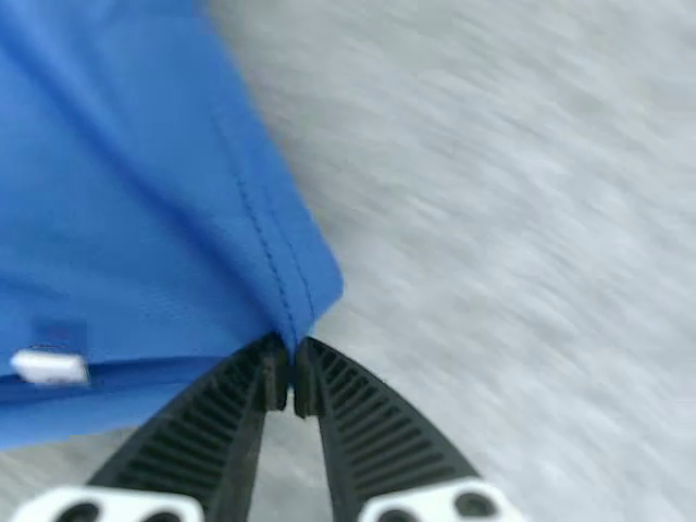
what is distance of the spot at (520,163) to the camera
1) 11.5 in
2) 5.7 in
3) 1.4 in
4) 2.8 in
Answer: 2
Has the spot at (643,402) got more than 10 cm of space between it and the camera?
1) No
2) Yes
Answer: 2
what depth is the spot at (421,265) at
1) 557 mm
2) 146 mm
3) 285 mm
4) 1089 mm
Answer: 2
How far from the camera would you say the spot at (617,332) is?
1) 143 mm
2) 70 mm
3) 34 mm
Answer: 1
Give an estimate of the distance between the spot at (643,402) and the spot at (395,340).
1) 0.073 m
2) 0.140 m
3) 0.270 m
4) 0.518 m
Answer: 1
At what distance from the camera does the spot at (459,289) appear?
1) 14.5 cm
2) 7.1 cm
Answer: 1
